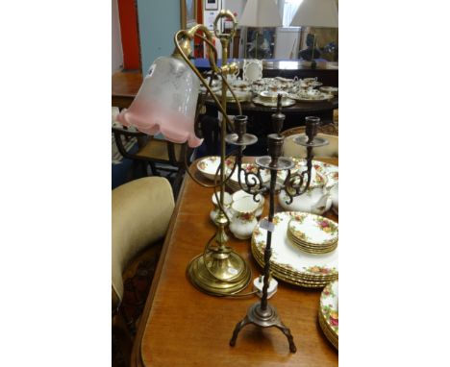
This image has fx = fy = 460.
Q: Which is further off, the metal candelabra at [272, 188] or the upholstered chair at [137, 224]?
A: I think the upholstered chair.
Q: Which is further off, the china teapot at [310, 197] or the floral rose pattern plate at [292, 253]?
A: I think the china teapot.
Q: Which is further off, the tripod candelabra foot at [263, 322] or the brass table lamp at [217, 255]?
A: I think the brass table lamp.
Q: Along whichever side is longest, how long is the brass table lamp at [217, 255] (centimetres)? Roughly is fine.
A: around 50 centimetres
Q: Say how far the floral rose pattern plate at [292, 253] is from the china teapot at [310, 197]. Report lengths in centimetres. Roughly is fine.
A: Roughly 19 centimetres in a straight line.
